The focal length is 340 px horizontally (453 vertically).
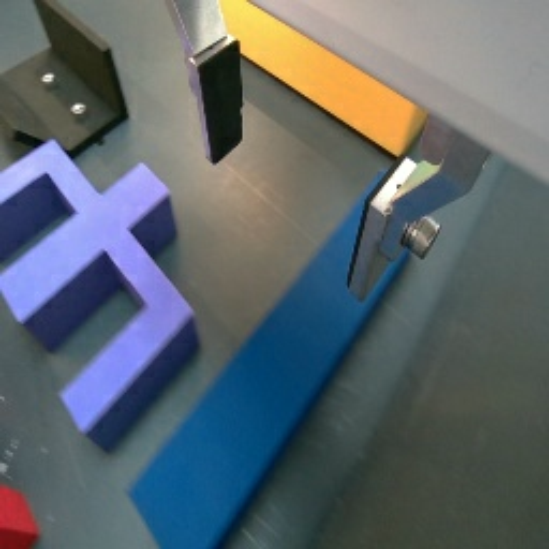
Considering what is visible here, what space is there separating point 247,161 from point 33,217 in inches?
6.22

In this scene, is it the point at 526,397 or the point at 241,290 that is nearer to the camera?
the point at 526,397

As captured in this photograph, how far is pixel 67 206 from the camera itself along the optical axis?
0.758 ft

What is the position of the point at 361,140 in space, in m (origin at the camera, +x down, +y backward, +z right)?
(-0.087, -0.288, 0.080)

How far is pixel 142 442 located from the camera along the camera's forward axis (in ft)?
0.587

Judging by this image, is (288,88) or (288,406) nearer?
(288,406)

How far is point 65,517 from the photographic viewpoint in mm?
163

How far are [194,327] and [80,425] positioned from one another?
6.5cm

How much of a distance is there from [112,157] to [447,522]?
0.284 meters

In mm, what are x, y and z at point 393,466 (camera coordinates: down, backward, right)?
(67, -154, 58)

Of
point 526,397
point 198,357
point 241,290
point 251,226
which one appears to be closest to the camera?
point 526,397

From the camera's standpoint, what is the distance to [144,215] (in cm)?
21.0

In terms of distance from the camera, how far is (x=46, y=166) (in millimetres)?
225

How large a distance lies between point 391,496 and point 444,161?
0.368 feet

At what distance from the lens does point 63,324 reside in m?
0.197

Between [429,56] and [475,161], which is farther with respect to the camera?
[475,161]

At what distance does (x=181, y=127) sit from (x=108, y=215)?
11.0 cm

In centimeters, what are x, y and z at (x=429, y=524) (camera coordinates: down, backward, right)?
(7.3, -12.9, 6.3)

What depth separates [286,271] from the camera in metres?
0.229

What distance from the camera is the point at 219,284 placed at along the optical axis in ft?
0.732

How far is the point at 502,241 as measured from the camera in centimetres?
20.9

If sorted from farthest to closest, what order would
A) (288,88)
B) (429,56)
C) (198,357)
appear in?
(288,88) → (198,357) → (429,56)

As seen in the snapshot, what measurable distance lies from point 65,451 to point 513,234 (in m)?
0.278
